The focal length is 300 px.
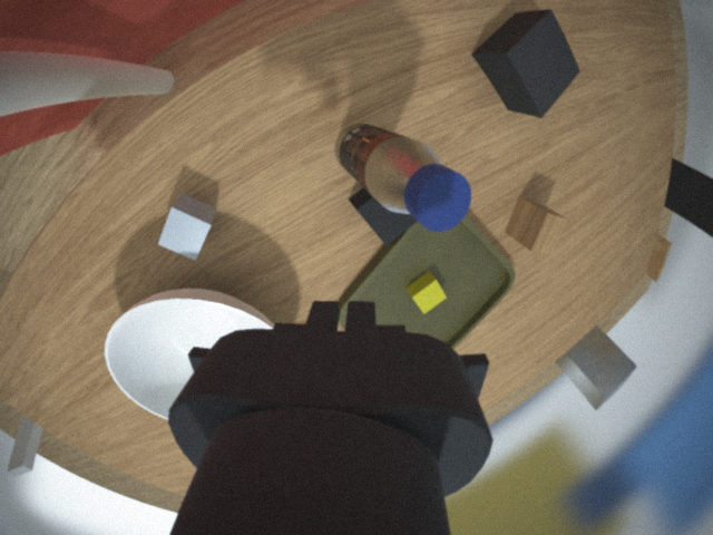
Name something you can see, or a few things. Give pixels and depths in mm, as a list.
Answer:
- block (381, 216): 245 mm
- tray (453, 271): 337 mm
- bottle (403, 175): 138 mm
- cube (187, 226): 192 mm
- box (528, 61): 176 mm
- bowl (167, 340): 269 mm

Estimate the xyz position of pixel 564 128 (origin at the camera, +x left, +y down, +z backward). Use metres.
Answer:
(-0.254, -0.169, -0.277)

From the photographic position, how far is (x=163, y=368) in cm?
26.9

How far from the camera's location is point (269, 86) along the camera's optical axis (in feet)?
0.611

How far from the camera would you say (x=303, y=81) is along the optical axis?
0.192 meters

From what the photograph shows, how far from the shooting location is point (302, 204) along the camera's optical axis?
246 mm

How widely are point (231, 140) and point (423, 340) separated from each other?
203 millimetres

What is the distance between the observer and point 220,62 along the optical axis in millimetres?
808

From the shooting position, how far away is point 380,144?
0.520 ft

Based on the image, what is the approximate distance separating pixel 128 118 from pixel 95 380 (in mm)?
1005

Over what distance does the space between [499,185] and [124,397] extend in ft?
1.804

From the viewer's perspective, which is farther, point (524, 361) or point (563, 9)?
point (524, 361)

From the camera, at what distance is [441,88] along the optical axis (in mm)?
221

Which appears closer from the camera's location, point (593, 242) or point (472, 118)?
point (472, 118)

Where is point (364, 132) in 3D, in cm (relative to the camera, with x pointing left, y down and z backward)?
(-0.6, -9.2, -18.9)

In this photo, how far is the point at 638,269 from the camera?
23.47 inches

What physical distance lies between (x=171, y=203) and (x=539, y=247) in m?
0.373

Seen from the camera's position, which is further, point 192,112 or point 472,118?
point 472,118
